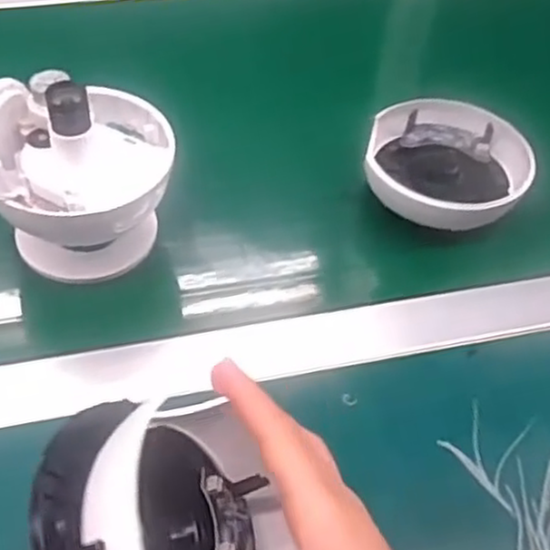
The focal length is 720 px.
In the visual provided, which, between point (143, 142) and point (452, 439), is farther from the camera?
point (143, 142)

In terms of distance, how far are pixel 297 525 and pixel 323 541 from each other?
0.42 inches

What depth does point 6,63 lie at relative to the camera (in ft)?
3.005

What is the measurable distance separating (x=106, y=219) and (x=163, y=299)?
13.9 cm

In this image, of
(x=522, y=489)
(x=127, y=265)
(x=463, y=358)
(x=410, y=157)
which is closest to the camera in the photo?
(x=522, y=489)

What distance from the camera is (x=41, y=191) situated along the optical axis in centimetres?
42.2

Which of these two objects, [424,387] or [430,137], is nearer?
[424,387]

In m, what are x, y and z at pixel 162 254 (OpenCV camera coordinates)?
(-0.084, -0.015, 0.542)

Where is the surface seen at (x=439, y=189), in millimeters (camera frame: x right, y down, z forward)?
(123, -64, 542)

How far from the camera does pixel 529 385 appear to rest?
439mm

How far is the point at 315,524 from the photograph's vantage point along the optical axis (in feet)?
0.827

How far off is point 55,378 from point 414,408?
284 mm

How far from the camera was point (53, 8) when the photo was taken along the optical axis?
936 millimetres

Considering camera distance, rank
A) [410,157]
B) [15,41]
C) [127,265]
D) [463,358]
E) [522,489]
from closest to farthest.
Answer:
[522,489] → [463,358] → [127,265] → [410,157] → [15,41]

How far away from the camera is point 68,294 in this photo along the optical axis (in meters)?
0.533

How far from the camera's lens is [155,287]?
54.3 centimetres

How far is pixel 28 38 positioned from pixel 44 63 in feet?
0.117

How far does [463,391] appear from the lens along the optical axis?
427 millimetres

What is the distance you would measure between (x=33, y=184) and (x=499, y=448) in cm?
30.9

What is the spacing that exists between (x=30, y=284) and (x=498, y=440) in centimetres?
33.7

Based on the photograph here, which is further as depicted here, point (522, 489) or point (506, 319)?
point (506, 319)

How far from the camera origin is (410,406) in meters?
0.423

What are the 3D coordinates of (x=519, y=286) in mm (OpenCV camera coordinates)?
(198, 9, 591)
